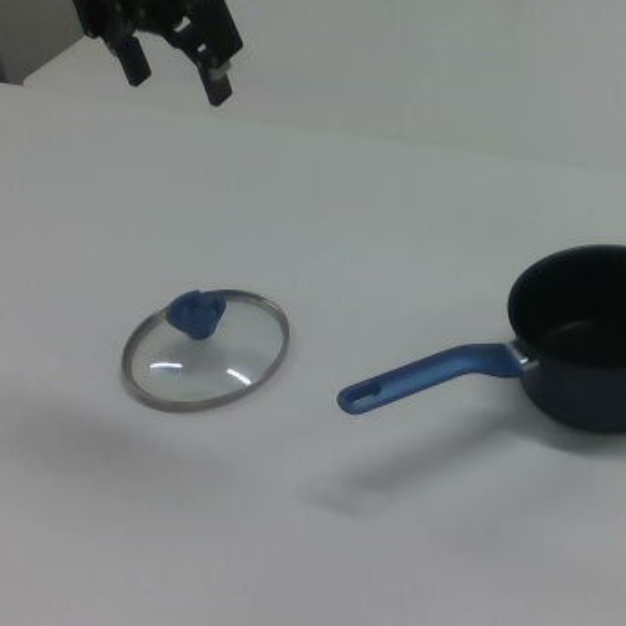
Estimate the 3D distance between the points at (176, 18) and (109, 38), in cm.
8.1
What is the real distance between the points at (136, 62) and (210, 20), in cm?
13.0
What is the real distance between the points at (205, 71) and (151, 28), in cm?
5.4
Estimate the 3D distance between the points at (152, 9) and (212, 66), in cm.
6.1
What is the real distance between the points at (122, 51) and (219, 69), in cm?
9.8
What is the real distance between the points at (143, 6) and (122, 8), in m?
0.025
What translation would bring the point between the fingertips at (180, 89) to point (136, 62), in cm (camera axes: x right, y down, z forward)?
-3.8, -2.4, 1.3
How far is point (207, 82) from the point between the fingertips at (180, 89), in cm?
5.6
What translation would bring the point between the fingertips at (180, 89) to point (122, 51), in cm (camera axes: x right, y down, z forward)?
-4.7, -3.1, -0.2
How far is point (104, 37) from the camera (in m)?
0.901
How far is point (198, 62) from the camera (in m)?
0.839
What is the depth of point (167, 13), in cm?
82.4
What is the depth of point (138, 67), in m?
0.916
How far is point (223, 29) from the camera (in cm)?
82.9
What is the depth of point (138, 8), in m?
0.825
